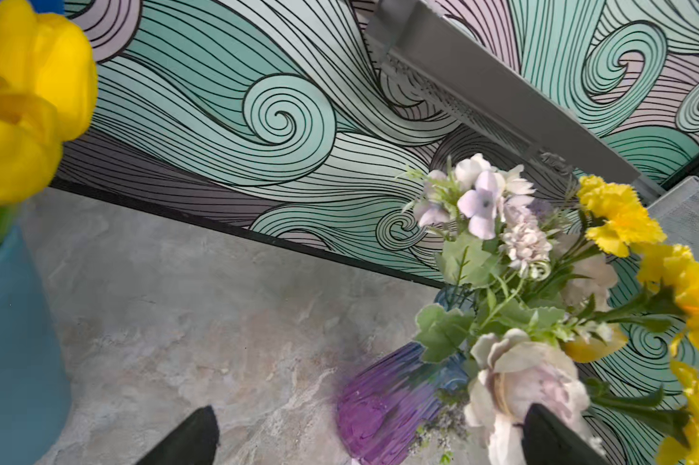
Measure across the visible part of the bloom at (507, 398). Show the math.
True size ≈ 6.3 cm
Edges: (465, 415), (576, 372)
Apparent size = √((576 − 465)² + (415 − 372)²) = 119 px
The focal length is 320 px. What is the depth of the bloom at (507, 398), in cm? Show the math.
Depth = focal length × true size ÷ apparent size = 320 × 6.3 ÷ 119 = 16.9 cm
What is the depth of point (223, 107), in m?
0.441
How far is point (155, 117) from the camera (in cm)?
43.1
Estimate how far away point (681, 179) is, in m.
0.659
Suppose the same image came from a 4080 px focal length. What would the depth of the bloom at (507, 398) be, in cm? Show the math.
Depth = focal length × true size ÷ apparent size = 4080 × 6.3 ÷ 119 = 216.0 cm
